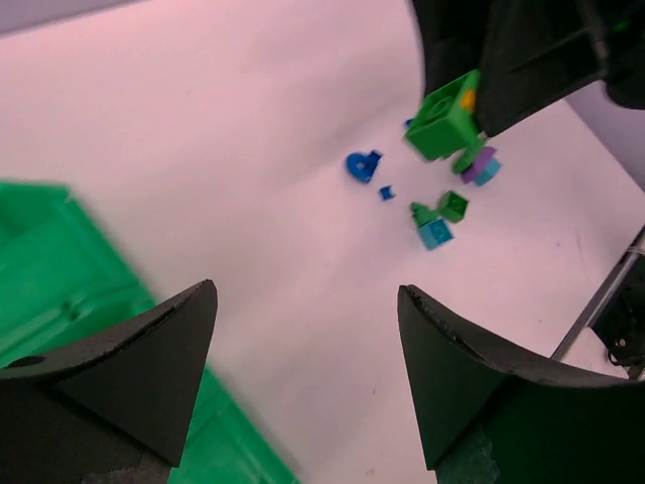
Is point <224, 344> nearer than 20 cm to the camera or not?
No
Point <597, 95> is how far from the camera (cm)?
72.2 cm
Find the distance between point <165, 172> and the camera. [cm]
43.9 cm
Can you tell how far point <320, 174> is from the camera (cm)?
50.3 cm
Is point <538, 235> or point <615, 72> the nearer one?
Point <615, 72>
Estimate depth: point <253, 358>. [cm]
40.4 cm
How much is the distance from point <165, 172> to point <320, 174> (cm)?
18.5 cm
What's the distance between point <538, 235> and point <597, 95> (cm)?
34.4 cm
